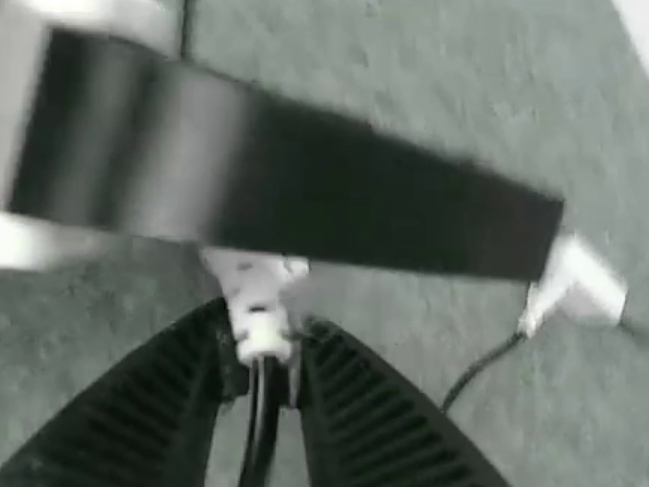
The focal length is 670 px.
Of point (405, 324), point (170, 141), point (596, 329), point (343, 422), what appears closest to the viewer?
point (170, 141)

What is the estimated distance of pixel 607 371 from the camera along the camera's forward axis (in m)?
0.404

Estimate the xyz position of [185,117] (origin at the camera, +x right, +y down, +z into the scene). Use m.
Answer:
(-0.015, -0.014, 0.072)

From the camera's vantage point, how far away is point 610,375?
40.4 centimetres

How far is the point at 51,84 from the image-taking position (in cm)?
7.6

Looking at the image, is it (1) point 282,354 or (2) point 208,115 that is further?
(1) point 282,354

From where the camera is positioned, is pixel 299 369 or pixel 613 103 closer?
pixel 299 369

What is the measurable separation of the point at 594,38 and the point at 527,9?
5.7 centimetres

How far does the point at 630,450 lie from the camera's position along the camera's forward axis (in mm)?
400

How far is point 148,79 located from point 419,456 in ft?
0.196

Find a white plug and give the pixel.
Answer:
[254,292]

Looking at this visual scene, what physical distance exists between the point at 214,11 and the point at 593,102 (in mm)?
255

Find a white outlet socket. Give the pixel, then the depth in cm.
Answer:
[578, 284], 36.9 cm

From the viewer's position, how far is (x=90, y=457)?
8.8cm

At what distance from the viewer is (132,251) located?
0.298 meters

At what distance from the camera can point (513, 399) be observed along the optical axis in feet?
1.222

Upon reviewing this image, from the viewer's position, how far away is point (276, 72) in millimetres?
343

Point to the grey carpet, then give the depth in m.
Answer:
[449,24], 0.399 m

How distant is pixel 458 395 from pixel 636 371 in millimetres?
130

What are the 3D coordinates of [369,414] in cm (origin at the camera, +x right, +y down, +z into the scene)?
(0.7, 2.5, 10.2)
